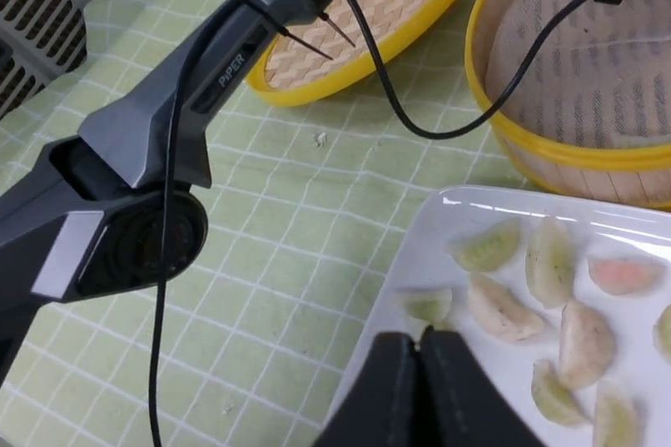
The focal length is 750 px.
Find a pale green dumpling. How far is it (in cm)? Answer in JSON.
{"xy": [484, 250], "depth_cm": 53.0}
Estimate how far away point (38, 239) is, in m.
0.392
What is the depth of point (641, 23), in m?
0.572
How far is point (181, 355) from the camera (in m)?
0.626
